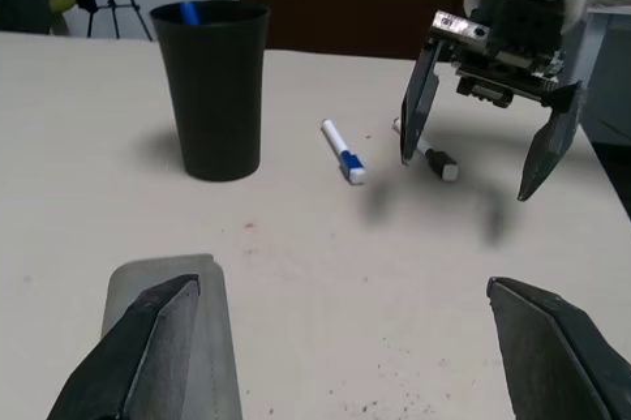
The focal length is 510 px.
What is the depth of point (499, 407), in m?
0.217
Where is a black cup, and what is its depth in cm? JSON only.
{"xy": [214, 56], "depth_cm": 32.0}
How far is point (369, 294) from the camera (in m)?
0.277
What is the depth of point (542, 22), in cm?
27.9
